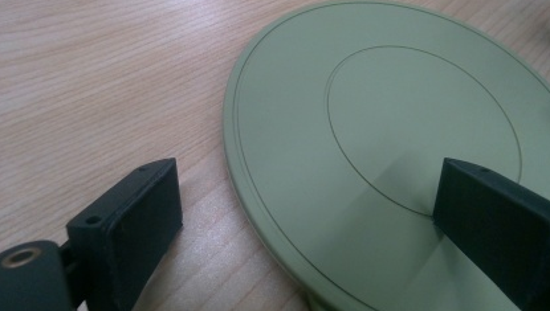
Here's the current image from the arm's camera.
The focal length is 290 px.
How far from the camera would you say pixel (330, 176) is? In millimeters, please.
91 mm
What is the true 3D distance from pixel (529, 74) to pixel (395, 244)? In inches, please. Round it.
5 in
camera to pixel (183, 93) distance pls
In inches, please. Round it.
5 in
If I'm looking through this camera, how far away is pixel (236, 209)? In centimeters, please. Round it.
10 cm
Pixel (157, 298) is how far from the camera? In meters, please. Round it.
0.09 m
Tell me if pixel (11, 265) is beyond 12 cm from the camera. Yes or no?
no
